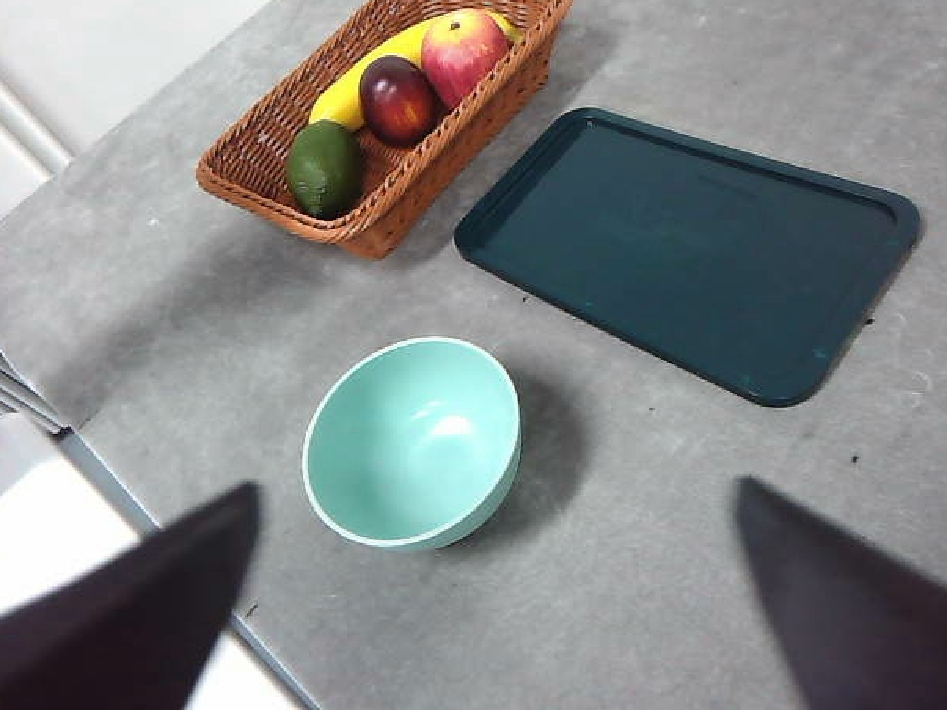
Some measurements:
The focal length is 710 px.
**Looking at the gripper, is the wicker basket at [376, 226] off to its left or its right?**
Left

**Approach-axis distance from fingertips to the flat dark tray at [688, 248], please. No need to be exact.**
Approx. 34 cm

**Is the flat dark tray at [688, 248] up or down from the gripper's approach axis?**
Down

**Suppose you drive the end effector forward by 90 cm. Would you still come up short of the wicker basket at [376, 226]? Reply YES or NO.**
NO

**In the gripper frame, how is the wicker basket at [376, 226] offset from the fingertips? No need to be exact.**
Left 9 cm, then down 4 cm, then forward 38 cm

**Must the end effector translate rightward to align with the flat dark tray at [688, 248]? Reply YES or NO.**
YES

